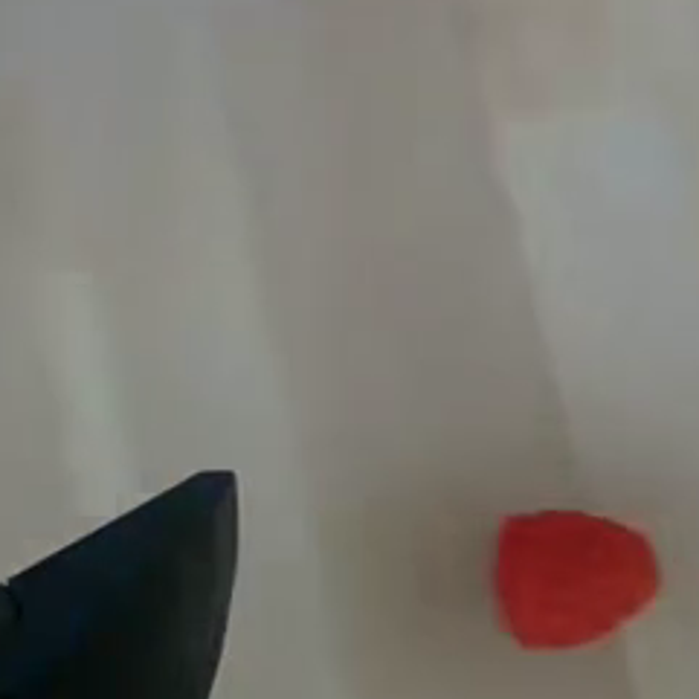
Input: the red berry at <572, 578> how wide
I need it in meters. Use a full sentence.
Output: Side to side, the width of the red berry at <572, 578> is about 0.028 meters.
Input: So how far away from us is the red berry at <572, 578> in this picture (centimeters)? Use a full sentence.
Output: Looking through the camera, the red berry at <572, 578> is about 15.3 centimeters away.
